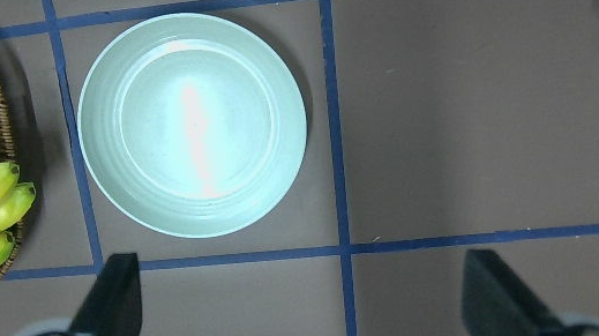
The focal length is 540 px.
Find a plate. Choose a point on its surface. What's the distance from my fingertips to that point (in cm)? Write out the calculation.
Where the fingertips would meet: at (300, 262), depth ~ 15.9 cm
Plate: at (192, 118), depth ~ 48.0 cm
Forward = object depth - fingertip depth = 48.0 - 15.9 = 32.1 cm
Right of the fingertips ~ -7.3 cm
Down from the fingertips ~ -5.0 cm
Total distance = sqrt(forward**2 + right**2 + down**2) = sqrt(32.1**2 + (-7.3)**2 + (-5.0)**2) = 33.3 cm
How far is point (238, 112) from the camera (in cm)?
47.5
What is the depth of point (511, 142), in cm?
47.2
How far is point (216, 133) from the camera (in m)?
0.48
